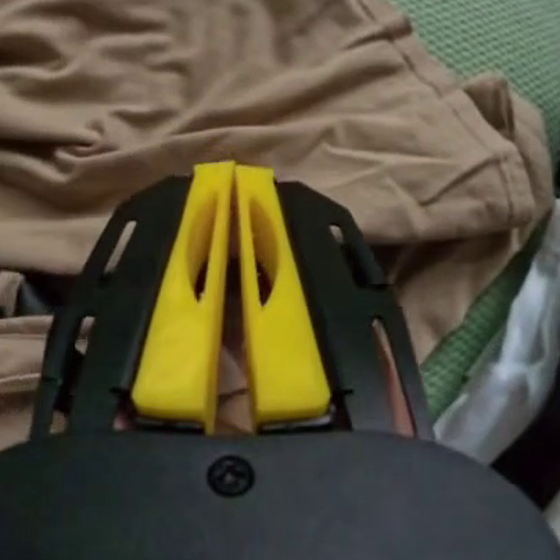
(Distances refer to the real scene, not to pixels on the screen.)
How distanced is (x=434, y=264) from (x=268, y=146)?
0.397 feet

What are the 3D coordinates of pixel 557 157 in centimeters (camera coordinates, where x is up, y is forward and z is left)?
(7.9, 24.4, -21.5)

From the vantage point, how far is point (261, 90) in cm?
19.1

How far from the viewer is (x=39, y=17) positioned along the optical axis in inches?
6.31

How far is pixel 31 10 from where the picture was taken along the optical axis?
157 mm

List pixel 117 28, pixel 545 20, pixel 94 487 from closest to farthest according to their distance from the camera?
pixel 94 487
pixel 117 28
pixel 545 20

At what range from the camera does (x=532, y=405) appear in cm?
16.6

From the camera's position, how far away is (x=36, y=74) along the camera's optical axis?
0.165 meters

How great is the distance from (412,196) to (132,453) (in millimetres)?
177

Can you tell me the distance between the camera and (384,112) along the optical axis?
202 millimetres

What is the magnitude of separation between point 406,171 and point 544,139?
121mm

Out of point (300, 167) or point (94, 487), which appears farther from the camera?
point (300, 167)

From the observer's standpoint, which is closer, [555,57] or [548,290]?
[548,290]

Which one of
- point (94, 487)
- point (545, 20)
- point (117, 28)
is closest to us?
point (94, 487)

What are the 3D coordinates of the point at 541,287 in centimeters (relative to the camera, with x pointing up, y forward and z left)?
(-1.2, 20.1, -15.2)

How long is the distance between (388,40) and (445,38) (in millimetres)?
56

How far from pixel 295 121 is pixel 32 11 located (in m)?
0.173

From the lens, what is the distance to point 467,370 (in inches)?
9.43

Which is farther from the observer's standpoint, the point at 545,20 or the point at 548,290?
the point at 545,20

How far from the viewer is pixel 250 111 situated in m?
0.192

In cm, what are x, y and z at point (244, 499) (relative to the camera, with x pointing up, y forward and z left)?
(-3.0, 5.0, 0.4)

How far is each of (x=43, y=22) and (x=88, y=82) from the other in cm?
5.1

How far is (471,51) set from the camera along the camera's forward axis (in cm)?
22.4
